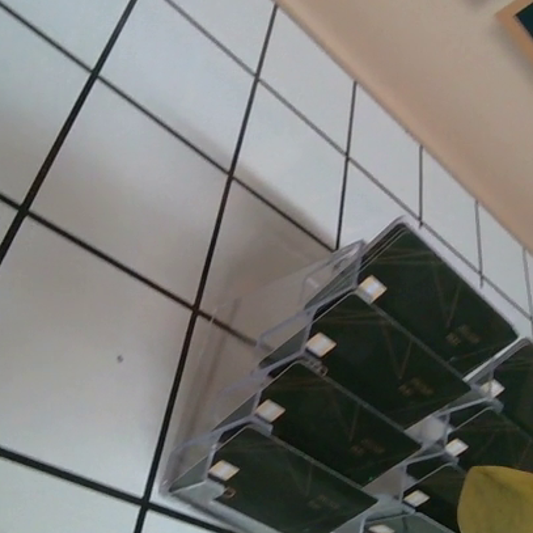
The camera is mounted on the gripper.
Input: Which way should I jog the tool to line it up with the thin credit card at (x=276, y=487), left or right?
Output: Right.
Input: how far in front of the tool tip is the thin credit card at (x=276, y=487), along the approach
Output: 101 millimetres.
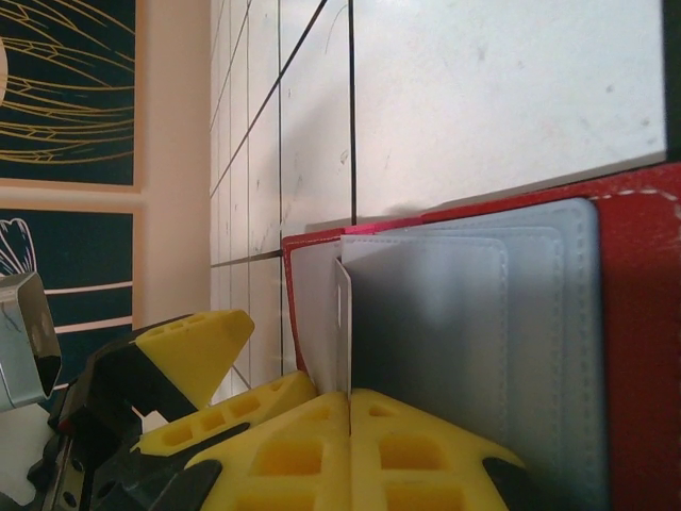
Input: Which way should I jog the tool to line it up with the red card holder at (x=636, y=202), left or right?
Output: Right.
